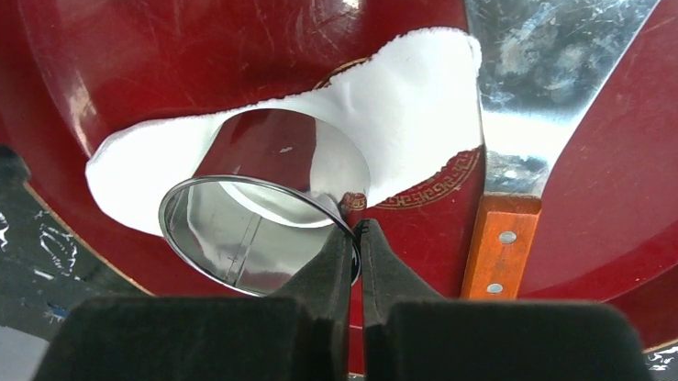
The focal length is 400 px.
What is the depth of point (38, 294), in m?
0.29
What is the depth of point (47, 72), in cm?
15.4
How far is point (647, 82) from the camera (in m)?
0.13
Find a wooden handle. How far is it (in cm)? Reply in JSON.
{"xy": [506, 218], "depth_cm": 15.4}
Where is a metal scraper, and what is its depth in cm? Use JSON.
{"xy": [561, 5], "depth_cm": 11.5}
